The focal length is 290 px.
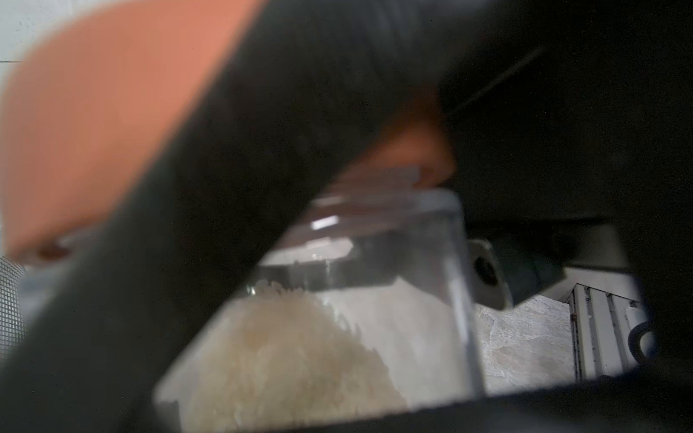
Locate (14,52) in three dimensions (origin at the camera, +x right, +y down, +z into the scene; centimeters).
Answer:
(-45.2, -21.1, 36.4)

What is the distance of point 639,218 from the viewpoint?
3.6cm

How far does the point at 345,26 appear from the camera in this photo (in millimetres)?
34

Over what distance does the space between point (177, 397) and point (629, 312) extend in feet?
2.233

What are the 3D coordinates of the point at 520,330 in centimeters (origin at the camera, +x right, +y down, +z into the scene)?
(26.0, 16.4, 45.5)

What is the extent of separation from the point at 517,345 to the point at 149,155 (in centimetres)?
51.1

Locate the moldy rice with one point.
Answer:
(291,367)

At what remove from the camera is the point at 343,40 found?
0.034 metres

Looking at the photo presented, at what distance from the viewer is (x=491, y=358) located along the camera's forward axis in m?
0.404

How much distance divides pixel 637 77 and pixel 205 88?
0.048m

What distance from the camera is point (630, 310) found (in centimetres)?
51.7

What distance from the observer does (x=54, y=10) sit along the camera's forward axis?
0.393m

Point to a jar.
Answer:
(403, 260)

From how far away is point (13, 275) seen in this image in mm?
209

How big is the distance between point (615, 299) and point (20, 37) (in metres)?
0.988

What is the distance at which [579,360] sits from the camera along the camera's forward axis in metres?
0.417
